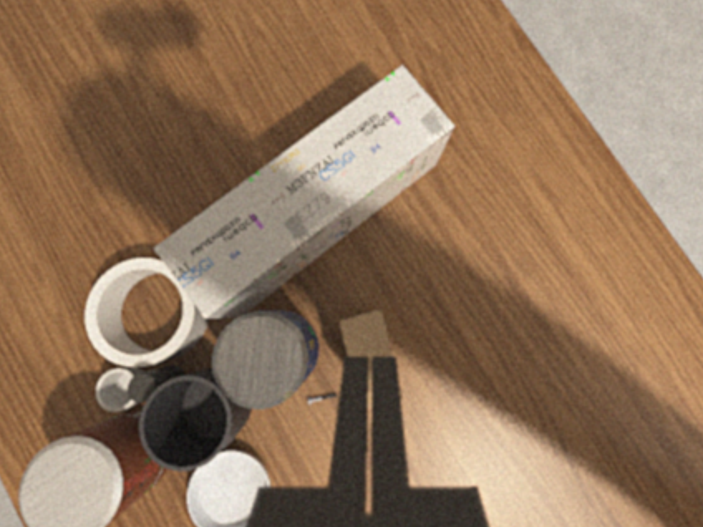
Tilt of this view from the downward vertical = 5°
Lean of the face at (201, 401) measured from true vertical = 90°
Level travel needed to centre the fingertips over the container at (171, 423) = 156 millimetres
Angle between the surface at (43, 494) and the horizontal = 0°
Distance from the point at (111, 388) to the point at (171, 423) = 74 millimetres
